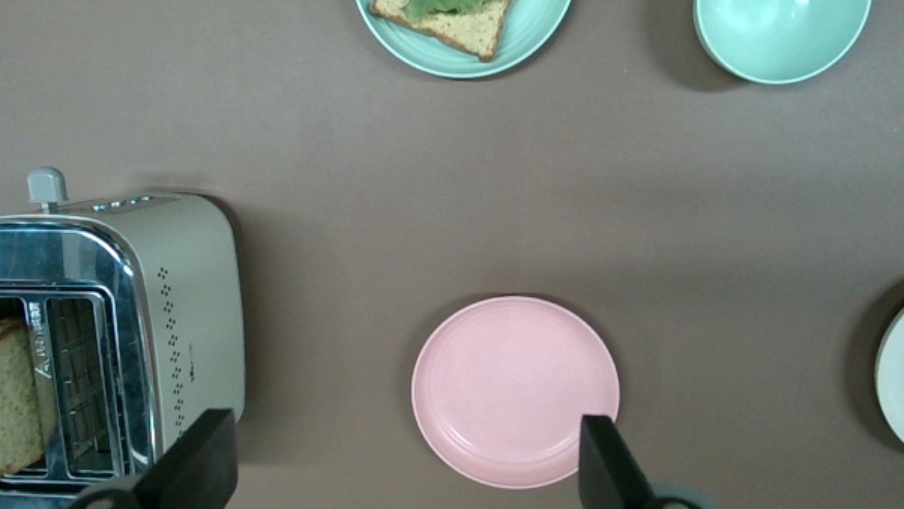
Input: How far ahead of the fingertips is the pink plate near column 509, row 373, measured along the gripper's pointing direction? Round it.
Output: Approximately 40 cm.
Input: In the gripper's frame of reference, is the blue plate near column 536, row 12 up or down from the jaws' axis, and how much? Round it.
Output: The gripper should go 22 cm up.
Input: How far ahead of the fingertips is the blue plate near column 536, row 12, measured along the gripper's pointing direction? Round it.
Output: Approximately 37 cm.
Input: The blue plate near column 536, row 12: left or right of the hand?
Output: The blue plate near column 536, row 12? right.
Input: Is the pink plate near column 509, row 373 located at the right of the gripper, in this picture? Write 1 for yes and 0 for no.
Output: 1
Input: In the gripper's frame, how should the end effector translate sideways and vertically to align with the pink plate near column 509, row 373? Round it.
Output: Move 7 cm right and 12 cm down.
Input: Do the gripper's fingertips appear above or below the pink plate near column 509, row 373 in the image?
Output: In the image, the gripper's fingertips are below the pink plate near column 509, row 373.
